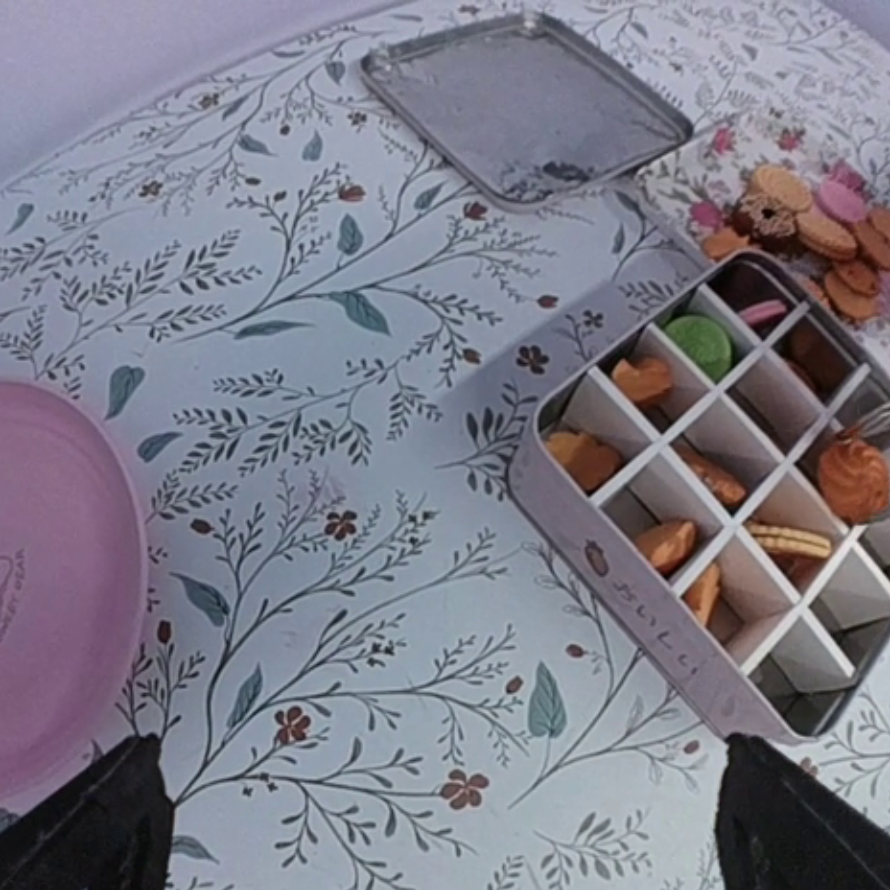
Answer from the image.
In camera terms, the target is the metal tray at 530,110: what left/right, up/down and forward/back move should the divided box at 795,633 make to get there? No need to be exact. Left by 3 in; up by 12 in; forward by 7 in.
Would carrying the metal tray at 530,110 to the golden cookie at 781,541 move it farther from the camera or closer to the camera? Closer.
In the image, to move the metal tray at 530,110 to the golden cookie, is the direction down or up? Down.
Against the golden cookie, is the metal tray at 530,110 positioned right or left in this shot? Left.
